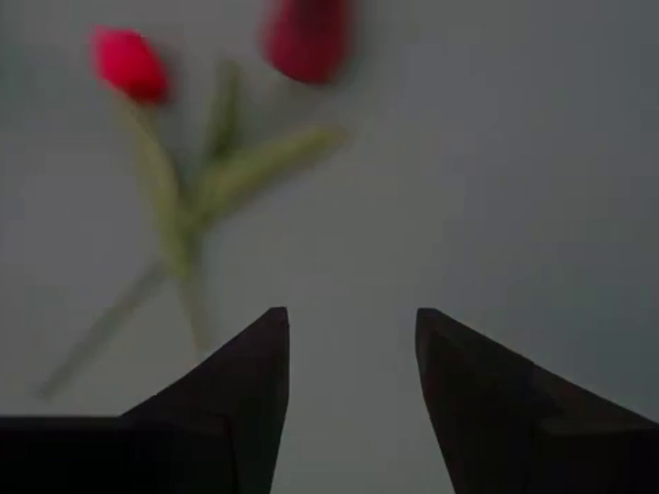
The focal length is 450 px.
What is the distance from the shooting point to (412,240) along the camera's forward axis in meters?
0.19

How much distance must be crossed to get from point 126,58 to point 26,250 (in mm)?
186

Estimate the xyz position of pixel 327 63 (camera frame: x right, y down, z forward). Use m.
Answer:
(-0.001, -0.077, 0.187)

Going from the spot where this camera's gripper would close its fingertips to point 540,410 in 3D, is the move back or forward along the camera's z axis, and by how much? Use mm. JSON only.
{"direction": "back", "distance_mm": 48}

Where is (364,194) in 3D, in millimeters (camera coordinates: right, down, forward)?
(15, -23, 198)

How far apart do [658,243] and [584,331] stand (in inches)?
1.46

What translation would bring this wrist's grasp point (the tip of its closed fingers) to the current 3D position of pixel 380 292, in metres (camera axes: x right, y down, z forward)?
(0.015, 0.001, 0.084)

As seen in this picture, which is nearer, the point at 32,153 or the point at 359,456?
the point at 359,456

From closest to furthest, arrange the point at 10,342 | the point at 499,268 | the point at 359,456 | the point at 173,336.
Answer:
the point at 499,268 < the point at 359,456 < the point at 173,336 < the point at 10,342

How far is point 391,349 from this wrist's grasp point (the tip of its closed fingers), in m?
0.09

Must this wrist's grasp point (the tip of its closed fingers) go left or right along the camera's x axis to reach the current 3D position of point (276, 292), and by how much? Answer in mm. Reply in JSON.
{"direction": "left", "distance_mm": 33}

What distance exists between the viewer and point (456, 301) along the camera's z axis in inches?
7.03

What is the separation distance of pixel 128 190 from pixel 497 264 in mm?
218

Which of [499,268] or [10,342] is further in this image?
[10,342]

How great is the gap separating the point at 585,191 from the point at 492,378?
0.12 meters

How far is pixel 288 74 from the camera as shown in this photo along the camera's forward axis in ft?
0.63

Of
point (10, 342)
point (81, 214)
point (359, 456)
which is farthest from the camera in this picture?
point (10, 342)

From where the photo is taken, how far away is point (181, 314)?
24.9 centimetres

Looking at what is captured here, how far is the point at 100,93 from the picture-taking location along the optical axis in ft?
0.94

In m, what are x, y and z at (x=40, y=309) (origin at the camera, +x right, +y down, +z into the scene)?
(-0.213, 0.046, 0.319)

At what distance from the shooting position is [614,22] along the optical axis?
0.15 metres

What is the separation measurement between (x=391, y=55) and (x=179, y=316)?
176 millimetres

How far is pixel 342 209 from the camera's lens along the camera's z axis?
0.665 ft

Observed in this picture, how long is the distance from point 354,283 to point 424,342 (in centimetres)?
10.0

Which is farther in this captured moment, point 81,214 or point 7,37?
point 7,37

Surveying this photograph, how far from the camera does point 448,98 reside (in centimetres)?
18.1

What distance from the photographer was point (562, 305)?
0.528 ft
